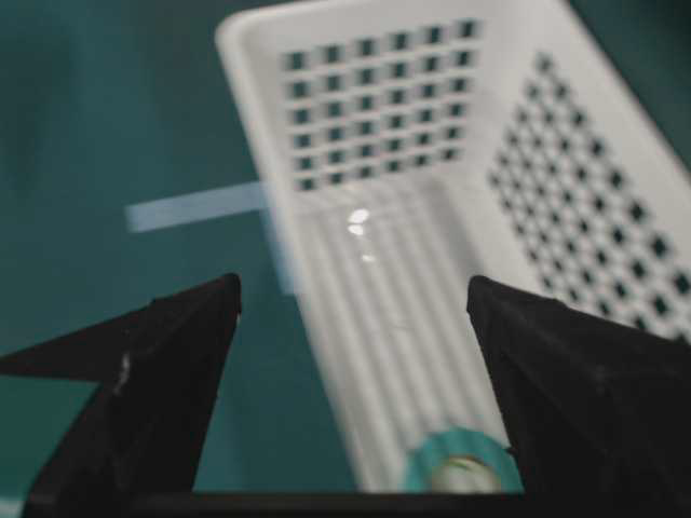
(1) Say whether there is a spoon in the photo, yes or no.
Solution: No
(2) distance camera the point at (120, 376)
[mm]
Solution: about 95 mm
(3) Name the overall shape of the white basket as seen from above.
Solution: Rectangular
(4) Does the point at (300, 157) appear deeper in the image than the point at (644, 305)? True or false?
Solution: true
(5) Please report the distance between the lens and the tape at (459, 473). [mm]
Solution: about 300 mm
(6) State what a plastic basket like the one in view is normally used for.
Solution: Storing or carrying items
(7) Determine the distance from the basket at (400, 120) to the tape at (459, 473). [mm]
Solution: about 168 mm
